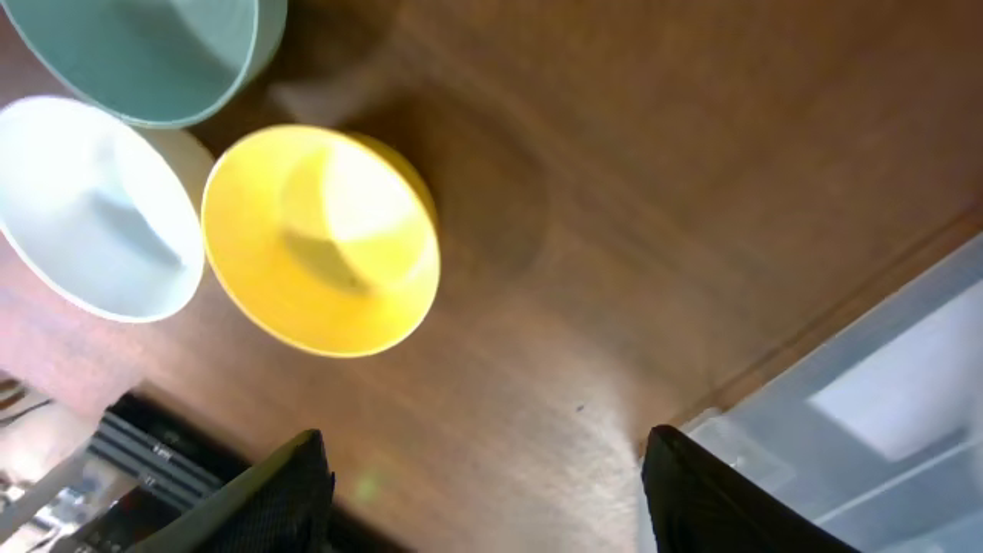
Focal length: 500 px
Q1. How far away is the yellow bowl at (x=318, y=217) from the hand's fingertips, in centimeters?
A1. 21.9 cm in a straight line.

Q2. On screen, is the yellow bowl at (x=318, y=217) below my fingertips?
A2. No.

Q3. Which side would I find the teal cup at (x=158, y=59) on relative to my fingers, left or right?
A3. Easy: left.

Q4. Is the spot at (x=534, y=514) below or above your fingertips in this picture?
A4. In the picture, the spot at (x=534, y=514) is below the fingertips.

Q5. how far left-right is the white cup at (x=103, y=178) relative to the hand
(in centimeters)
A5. 23.1 cm to the left.

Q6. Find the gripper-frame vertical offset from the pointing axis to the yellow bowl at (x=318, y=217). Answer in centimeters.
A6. You'd move 2.0 cm down.

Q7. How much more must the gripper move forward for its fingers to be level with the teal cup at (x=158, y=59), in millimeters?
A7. Looks like 202 mm.

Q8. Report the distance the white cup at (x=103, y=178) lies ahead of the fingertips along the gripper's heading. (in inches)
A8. About 8.6 in, forward only.

